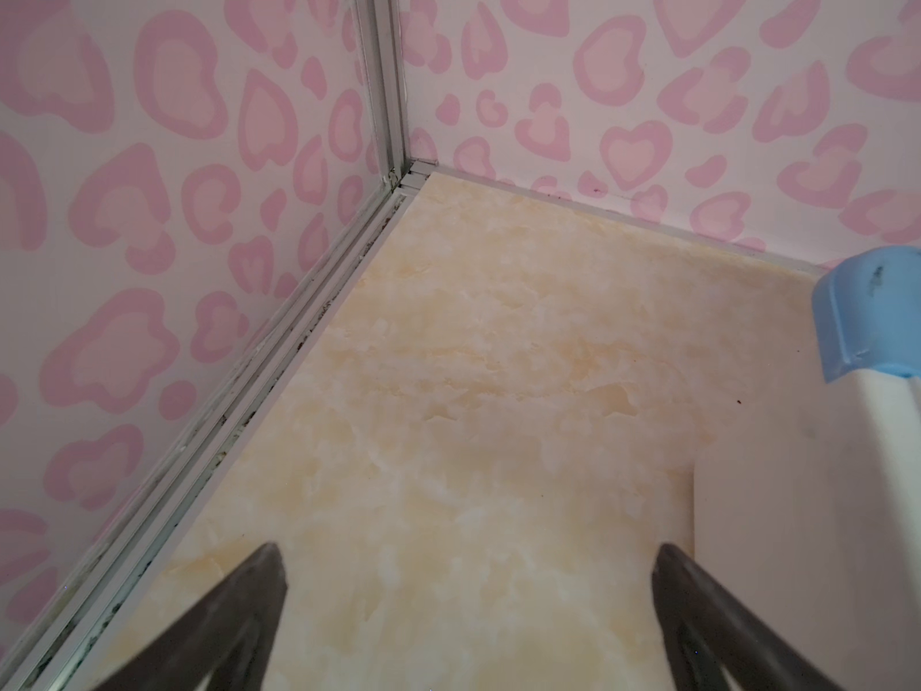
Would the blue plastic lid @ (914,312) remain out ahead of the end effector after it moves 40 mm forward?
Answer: Yes
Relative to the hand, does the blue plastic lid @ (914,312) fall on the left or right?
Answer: From what I can see, right.
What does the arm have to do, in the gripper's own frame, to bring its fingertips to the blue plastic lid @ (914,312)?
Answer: You'd move 180 mm right, 30 mm up and 79 mm forward.
